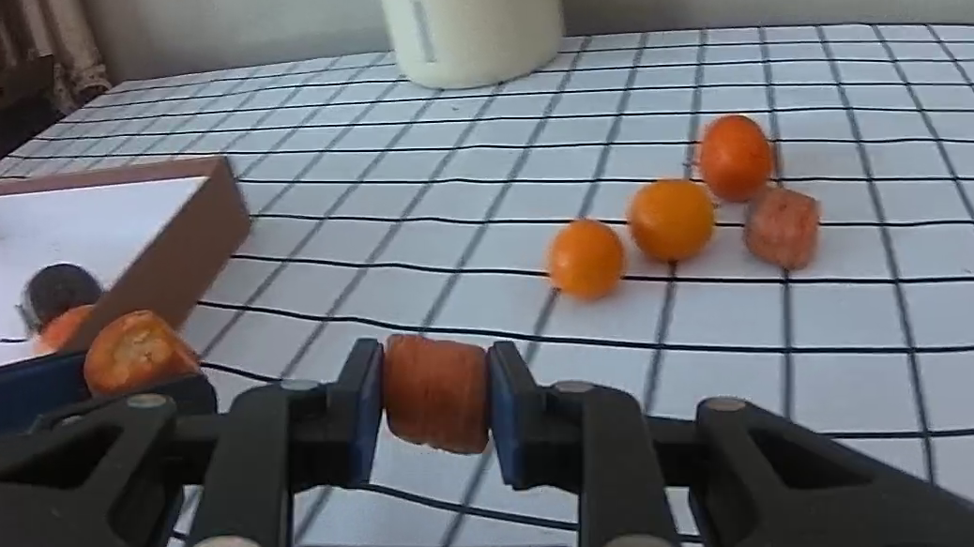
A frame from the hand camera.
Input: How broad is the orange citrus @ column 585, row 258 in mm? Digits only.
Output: 30
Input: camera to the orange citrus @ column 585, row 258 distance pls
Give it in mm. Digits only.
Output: 263
